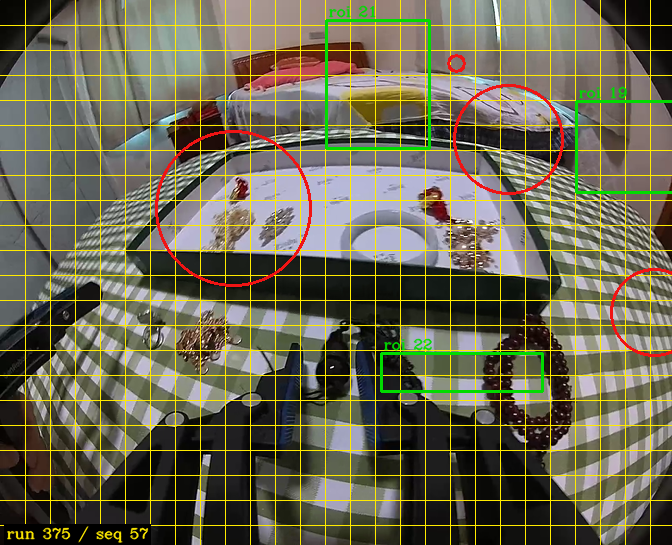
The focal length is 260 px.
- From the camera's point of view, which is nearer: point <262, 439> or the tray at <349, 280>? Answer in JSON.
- {"estimate": "point <262, 439>"}
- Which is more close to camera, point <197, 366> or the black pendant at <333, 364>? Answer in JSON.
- {"estimate": "black pendant at <333, 364>"}
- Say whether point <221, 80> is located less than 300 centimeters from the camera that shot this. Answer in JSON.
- {"estimate": true}
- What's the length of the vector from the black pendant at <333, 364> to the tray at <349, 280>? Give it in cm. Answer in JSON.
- {"estimate_cm": 4.7}
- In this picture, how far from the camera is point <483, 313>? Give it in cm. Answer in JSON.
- {"estimate_cm": 13.3}
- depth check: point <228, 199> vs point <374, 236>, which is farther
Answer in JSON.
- {"estimate": "point <228, 199>"}
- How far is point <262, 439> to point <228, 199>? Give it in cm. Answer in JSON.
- {"estimate_cm": 27.9}
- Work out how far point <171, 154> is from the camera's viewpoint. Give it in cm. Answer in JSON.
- {"estimate_cm": 187.4}
